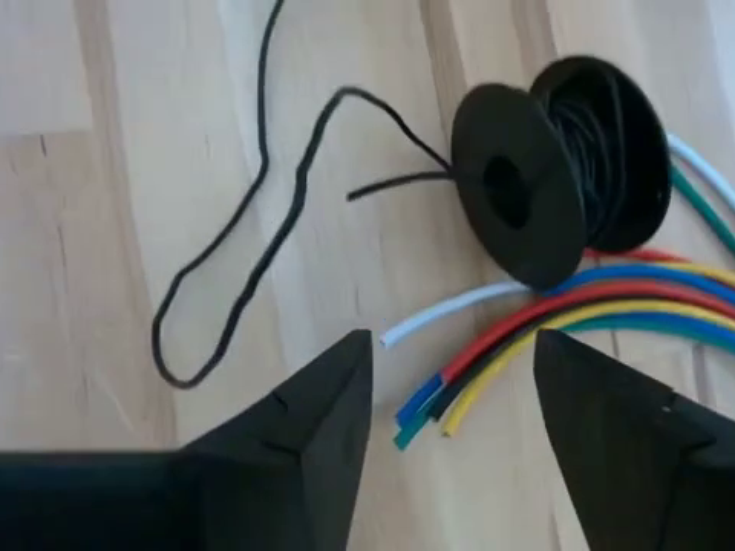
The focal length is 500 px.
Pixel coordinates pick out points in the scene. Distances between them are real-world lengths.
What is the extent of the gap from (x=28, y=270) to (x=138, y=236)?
0.106ft

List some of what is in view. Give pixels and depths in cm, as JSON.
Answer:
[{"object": "black spool", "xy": [564, 161], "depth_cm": 13.3}]

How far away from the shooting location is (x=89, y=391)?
15.9 centimetres

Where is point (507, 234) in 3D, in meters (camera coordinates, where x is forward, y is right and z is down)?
(0.166, 0.048, -0.014)

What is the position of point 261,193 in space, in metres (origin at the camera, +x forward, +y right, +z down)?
(0.173, -0.036, -0.028)

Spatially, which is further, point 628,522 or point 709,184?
point 709,184

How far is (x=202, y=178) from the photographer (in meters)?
0.17

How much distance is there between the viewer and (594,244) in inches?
6.14

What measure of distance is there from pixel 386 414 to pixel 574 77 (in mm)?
127

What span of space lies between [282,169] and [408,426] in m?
0.10

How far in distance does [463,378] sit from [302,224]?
77 millimetres

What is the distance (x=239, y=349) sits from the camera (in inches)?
6.61

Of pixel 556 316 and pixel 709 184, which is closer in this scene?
pixel 556 316

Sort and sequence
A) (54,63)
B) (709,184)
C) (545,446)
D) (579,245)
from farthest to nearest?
(709,184)
(545,446)
(54,63)
(579,245)

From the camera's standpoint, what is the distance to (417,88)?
186 millimetres

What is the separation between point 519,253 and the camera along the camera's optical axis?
16.5cm

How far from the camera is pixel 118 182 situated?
0.17 m

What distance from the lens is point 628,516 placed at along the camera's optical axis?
0.07m
